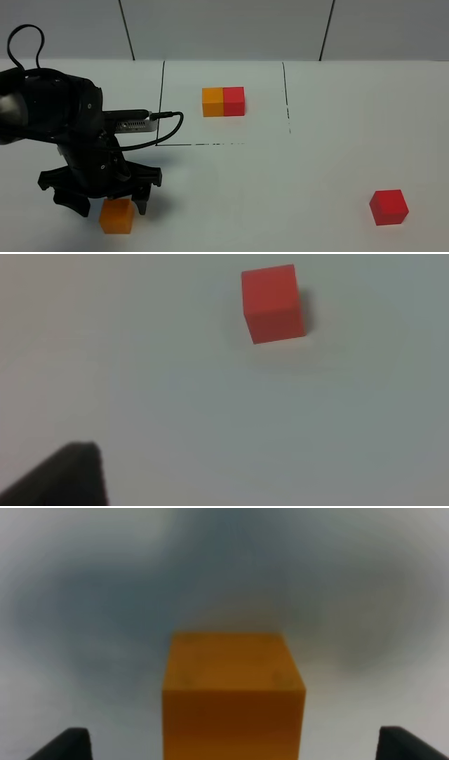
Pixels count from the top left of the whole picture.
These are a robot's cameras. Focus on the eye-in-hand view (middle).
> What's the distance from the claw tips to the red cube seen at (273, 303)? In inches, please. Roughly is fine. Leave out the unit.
11
